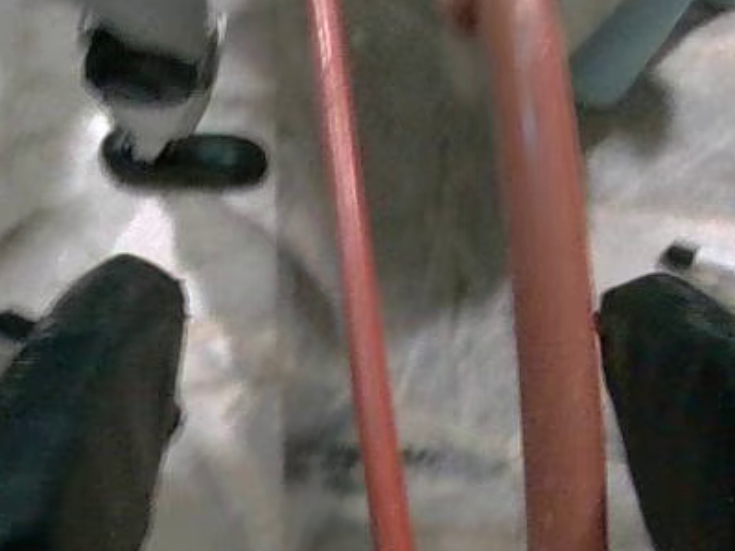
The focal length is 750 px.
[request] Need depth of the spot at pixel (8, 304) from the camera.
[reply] 80.9 cm
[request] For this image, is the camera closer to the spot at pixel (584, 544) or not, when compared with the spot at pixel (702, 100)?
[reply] Yes
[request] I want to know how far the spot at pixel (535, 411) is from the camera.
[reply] 9.5 cm
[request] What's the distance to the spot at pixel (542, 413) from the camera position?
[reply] 9.4 cm
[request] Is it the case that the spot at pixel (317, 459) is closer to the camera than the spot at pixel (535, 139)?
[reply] No
